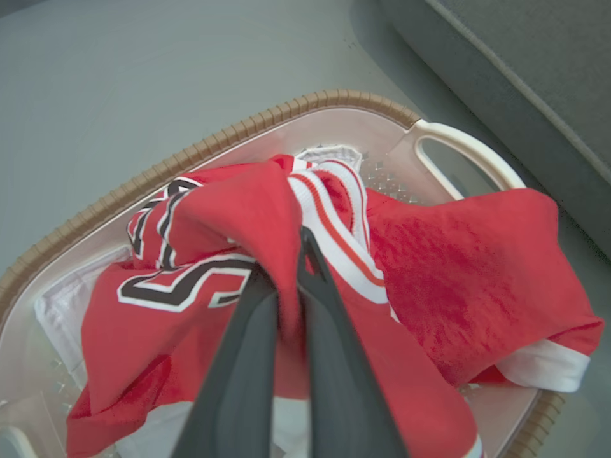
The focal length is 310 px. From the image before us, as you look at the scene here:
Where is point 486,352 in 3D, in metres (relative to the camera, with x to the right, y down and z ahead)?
(0.100, 0.069, 0.179)

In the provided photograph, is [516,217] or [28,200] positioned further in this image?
[28,200]

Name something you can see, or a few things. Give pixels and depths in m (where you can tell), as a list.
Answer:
- wicker-rimmed basket [84,220]: 0.157 m
- lettered red jersey [172,317]

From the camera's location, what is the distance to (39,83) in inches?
12.79

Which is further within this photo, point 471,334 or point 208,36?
point 208,36

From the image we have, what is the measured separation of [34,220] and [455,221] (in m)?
0.374

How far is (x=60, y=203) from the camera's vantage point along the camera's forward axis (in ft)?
0.959

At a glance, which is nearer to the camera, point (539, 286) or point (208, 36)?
point (539, 286)

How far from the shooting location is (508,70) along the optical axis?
11.54 inches

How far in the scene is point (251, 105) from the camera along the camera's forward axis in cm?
37.0

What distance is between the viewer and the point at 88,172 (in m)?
0.307

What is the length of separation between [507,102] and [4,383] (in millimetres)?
442

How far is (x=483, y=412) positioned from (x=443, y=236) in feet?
0.349

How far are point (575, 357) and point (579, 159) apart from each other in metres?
0.208

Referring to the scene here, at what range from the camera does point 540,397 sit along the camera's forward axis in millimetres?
177

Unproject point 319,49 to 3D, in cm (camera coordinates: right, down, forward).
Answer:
(2.0, -24.7, 41.8)

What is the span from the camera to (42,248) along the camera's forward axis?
0.148m

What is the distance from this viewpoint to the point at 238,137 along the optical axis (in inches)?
7.64
